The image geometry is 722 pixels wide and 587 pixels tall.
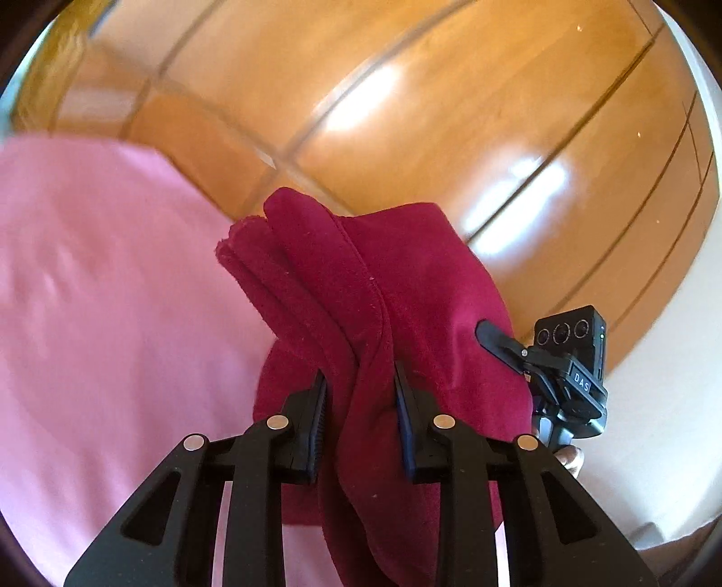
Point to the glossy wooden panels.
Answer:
[406,104]

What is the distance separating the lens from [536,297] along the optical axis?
0.636 metres

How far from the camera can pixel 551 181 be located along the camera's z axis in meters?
0.472

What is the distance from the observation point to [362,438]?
0.300 ft

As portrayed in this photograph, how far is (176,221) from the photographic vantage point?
1.207 ft

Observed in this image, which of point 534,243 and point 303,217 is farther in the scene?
point 534,243

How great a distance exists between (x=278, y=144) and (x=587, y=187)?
2.307ft

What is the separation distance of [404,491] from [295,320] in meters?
0.078

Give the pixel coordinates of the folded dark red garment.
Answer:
[384,289]

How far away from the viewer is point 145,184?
0.340m

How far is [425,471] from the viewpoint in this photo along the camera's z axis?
0.066 m

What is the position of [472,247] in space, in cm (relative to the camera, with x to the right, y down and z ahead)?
(23.8, -12.0, 56.5)

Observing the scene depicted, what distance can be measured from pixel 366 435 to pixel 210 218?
503 millimetres

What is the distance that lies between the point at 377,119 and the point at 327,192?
170 mm

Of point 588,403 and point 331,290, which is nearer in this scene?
point 331,290

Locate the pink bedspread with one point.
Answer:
(104, 289)

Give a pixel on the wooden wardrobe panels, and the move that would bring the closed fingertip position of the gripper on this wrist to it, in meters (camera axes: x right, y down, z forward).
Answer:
(451,113), offset (0.165, -0.388, 0.281)

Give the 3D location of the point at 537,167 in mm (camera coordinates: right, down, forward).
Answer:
(373, -289, 458)

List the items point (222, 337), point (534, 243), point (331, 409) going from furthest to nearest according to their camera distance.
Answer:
point (534, 243), point (222, 337), point (331, 409)

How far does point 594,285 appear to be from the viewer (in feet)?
2.013

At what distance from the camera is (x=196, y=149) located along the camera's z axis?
0.436 m
